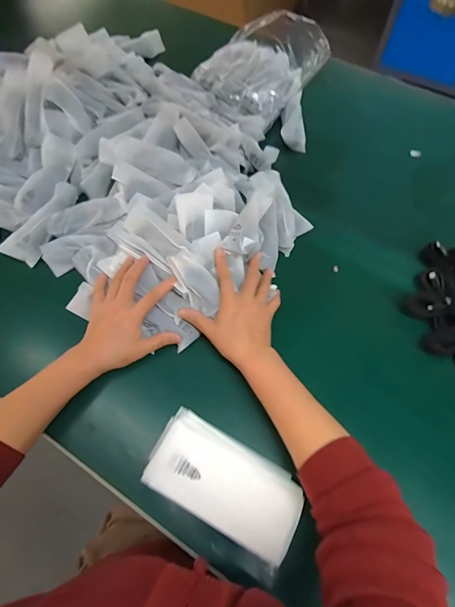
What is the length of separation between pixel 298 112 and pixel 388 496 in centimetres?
69.7

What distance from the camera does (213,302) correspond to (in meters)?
0.473

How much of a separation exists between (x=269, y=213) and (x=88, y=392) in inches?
14.91

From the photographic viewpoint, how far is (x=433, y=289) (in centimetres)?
53.4

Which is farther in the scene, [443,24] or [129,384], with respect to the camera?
[443,24]

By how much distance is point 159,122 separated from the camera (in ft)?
2.013

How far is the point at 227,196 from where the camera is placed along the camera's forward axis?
0.543 meters

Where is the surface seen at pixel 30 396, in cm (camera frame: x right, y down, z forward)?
(-23.3, 11.1, 40.8)

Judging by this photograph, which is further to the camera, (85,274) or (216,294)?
(85,274)

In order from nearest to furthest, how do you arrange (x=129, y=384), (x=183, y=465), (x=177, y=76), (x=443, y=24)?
1. (x=183, y=465)
2. (x=129, y=384)
3. (x=177, y=76)
4. (x=443, y=24)

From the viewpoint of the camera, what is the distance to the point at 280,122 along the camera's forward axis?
736 millimetres

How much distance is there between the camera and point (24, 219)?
56.7 cm

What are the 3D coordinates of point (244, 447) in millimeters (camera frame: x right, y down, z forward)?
(21, 182, 434)

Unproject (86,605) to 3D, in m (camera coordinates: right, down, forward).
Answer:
(-0.101, 0.217, 0.246)

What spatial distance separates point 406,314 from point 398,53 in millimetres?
1983

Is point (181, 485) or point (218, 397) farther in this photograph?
point (218, 397)

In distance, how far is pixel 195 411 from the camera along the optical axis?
459mm

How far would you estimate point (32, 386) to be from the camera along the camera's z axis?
41.4 cm

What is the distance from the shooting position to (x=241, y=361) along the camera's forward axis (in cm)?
44.2

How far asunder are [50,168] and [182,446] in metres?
0.498

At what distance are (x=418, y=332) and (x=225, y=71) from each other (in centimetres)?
62.8

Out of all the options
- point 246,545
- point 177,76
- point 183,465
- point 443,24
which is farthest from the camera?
point 443,24

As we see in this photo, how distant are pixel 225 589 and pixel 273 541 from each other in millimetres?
105
